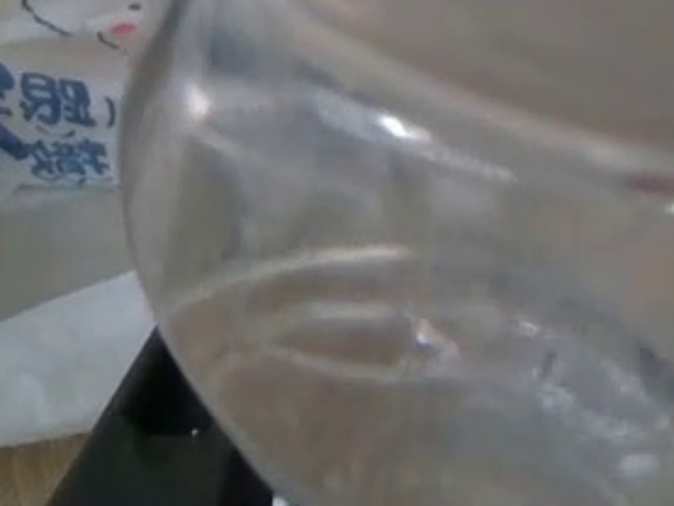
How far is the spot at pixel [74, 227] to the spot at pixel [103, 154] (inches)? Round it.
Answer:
2 inches
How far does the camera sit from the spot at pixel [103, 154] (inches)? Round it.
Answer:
14 inches
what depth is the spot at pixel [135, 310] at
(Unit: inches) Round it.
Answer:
10 inches
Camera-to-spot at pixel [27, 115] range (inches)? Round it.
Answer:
13 inches
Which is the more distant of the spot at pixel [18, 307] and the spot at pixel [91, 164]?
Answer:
The spot at pixel [91, 164]
